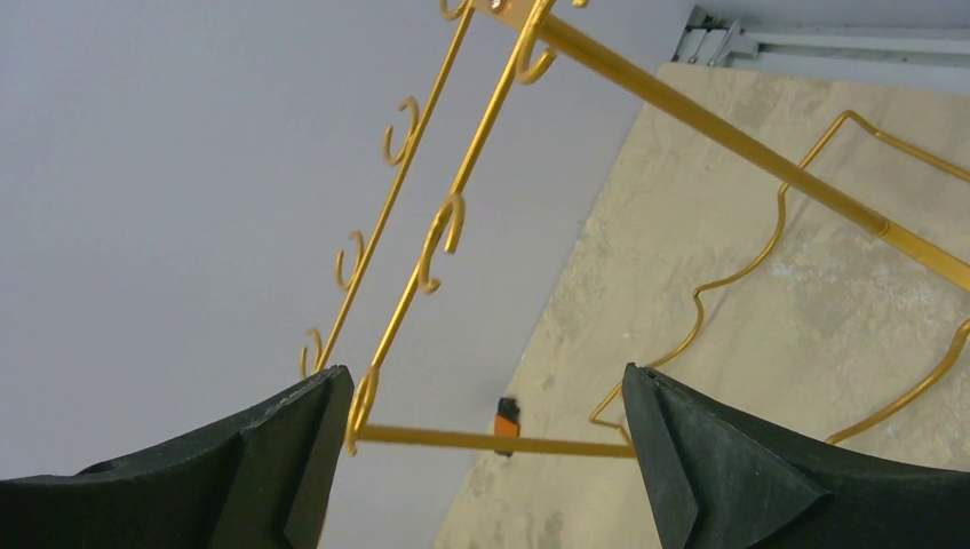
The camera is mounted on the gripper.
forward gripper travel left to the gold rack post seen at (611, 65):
10.9 centimeters
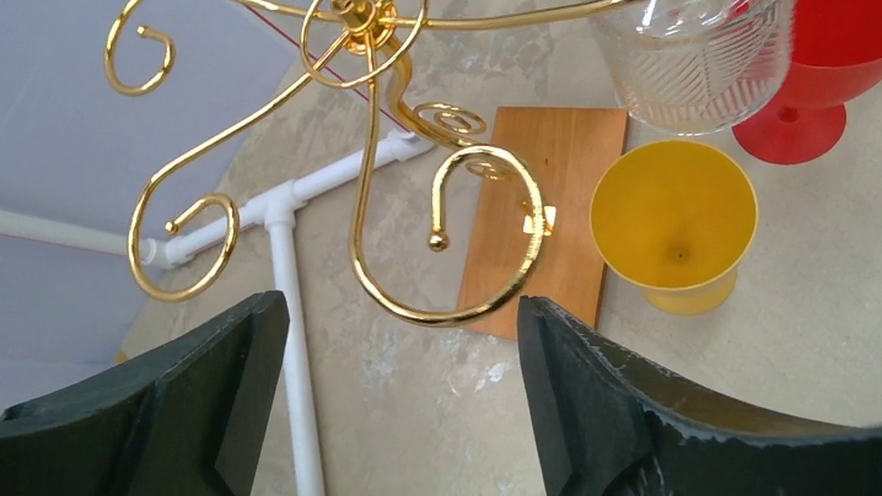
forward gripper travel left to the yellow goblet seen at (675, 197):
15.0 centimeters
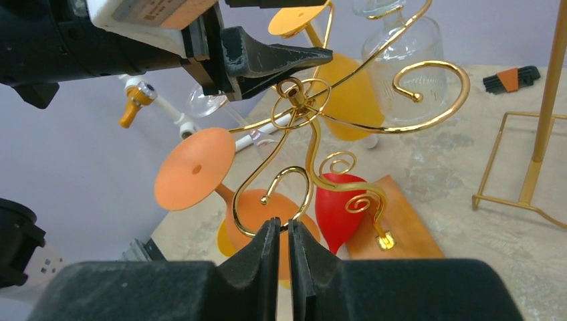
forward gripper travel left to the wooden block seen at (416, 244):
12.0 centimeters
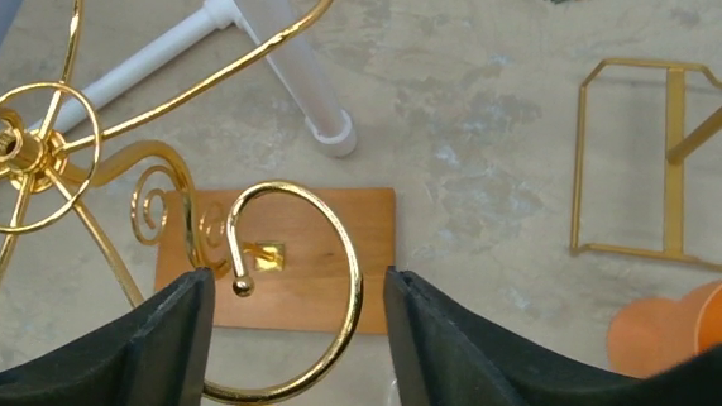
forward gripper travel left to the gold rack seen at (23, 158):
4.7 centimeters
